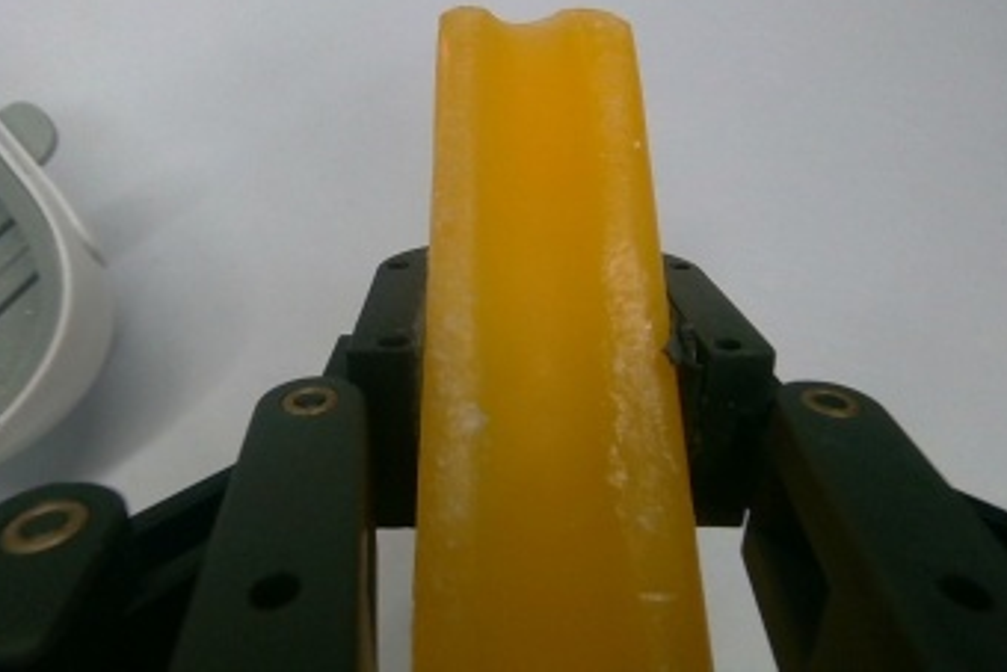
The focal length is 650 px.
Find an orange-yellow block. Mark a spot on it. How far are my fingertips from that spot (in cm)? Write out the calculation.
Where the fingertips would meet: pixel (520, 289), depth ≈ 10.8 cm
Orange-yellow block: pixel (558, 578), depth ≈ 7.0 cm
Ahead = object depth - fingertip depth = 7.0 - 10.8 = -3.8 cm
Right of the fingertips ≈ 0.3 cm
Down from the fingertips ≈ 3.3 cm
Straight-line distance = √(ahead² + right² + down²) = √((-3.8)² + 0.3² + 3.3²) = 5.0 cm
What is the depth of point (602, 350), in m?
0.08
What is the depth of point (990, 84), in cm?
26.2
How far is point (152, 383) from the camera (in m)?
0.20
